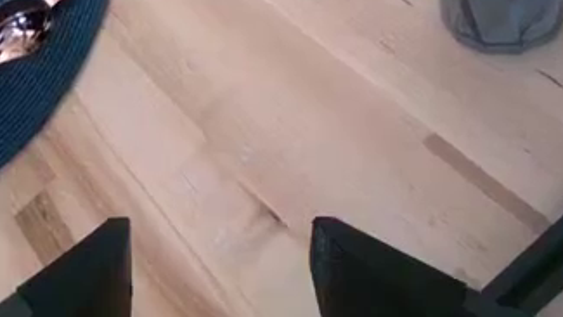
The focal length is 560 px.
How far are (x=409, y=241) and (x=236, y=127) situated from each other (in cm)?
11.6

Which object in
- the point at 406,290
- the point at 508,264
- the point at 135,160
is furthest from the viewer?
the point at 135,160

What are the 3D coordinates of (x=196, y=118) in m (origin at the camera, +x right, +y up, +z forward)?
(-0.053, 0.025, 0.347)

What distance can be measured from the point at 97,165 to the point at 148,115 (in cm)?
4.6

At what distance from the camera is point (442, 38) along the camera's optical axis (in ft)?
1.078

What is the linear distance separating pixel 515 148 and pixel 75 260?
0.265m

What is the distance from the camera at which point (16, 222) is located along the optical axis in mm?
352

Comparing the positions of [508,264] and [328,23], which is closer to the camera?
[508,264]

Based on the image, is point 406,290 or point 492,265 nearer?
point 406,290

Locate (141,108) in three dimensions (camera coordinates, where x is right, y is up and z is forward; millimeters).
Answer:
(-92, 33, 358)

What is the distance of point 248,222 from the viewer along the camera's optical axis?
1.040 feet

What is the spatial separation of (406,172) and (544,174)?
2.42 inches

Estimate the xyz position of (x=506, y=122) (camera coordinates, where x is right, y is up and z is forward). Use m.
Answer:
(0.110, 0.018, 0.306)

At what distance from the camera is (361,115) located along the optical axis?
32.4cm

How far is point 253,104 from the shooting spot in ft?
1.118

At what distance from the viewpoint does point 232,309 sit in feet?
0.991

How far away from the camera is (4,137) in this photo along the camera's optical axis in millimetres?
376

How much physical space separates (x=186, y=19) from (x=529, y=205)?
229mm

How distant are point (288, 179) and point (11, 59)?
0.240m

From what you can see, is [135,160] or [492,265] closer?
[492,265]

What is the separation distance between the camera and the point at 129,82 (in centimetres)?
36.8

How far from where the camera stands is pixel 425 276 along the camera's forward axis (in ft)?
0.277

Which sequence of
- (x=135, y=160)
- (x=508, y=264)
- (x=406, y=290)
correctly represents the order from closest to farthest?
(x=406, y=290), (x=508, y=264), (x=135, y=160)
